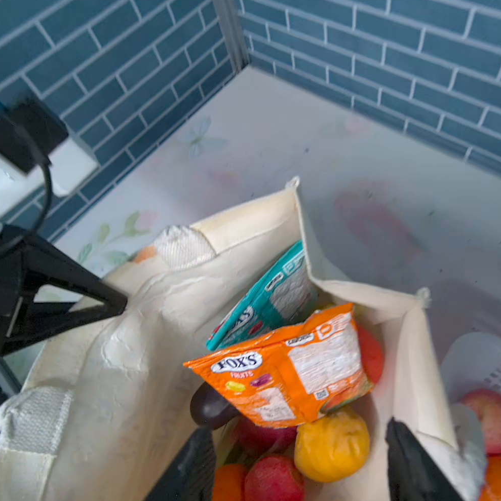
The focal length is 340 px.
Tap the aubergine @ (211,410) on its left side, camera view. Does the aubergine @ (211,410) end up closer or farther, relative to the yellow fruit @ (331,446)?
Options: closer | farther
closer
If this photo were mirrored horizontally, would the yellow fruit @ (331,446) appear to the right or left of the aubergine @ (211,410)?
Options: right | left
left
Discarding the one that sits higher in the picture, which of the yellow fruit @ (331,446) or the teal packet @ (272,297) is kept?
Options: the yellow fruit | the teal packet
the yellow fruit
